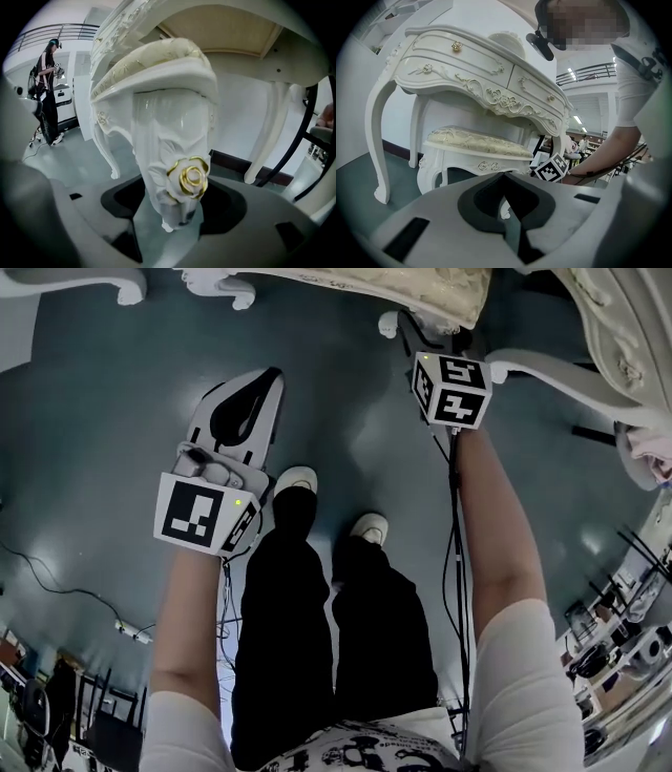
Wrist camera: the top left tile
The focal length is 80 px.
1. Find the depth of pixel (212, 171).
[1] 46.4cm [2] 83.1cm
1
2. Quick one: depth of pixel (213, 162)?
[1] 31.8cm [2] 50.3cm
2
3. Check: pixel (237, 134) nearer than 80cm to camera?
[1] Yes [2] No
1
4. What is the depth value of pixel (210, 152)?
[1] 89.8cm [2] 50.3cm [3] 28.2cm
2
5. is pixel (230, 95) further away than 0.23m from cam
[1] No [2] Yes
2
